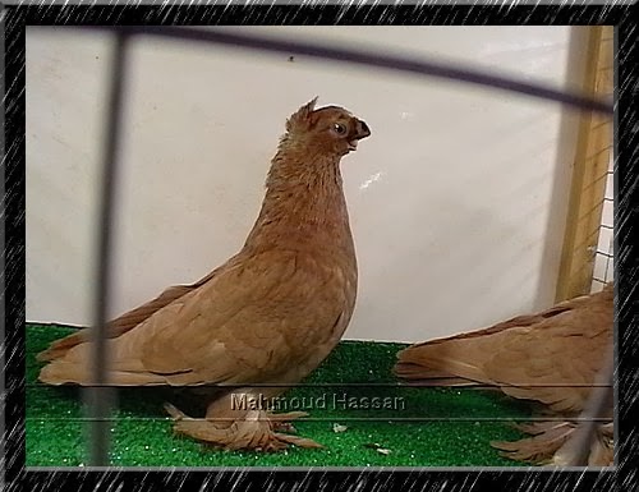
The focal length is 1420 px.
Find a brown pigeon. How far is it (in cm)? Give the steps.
Location: (248, 300)
Opposite edges: (166, 408), (368, 129)
Apparent size = sqrt((368 - 166)^2 + (408 - 129)^2) = 344 px
Physical size: about 27.0 cm
Depth = focal length * physical size / apparent size = 1420 * 27.0 / 344 = 111.5 cm
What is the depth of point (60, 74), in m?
1.12
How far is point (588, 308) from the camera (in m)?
1.13
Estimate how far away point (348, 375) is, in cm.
112.5
